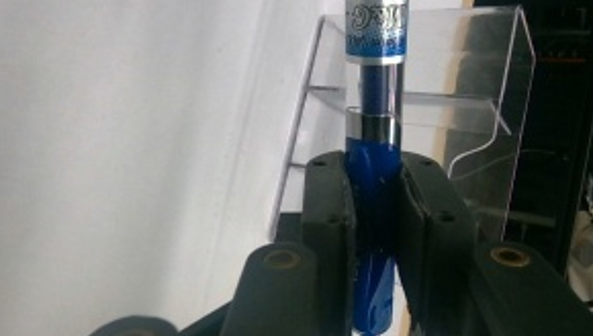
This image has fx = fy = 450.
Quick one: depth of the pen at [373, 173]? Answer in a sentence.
The depth is 94 mm.
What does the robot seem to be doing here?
It seems to be holding a blue pen-like object upright in front of a clear plastic rack.
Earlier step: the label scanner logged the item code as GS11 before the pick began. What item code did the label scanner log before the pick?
GS11
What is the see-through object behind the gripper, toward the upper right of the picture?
A clear plastic stand or rack
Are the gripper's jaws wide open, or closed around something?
Closed around something
